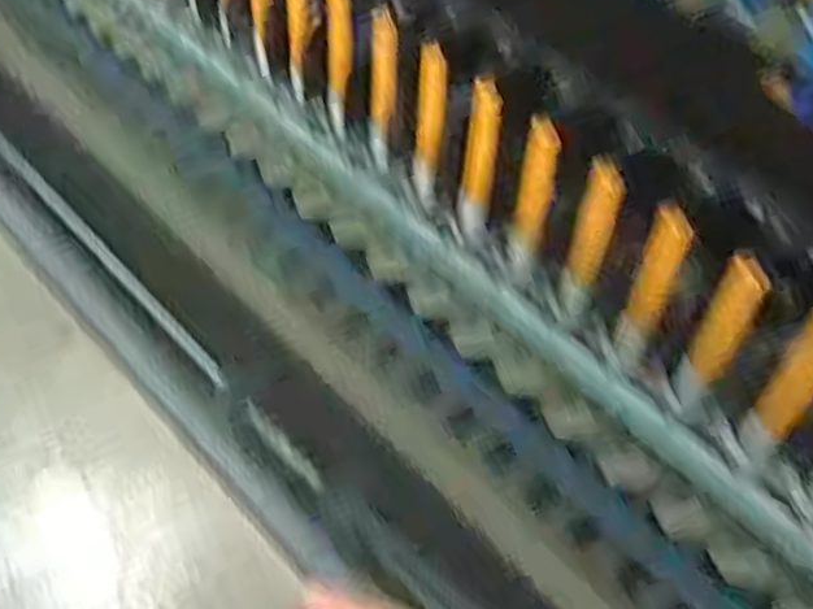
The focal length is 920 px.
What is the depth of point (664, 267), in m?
0.759
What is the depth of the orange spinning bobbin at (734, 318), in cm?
73.6
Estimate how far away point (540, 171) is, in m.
0.822
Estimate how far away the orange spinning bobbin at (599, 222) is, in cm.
79.7
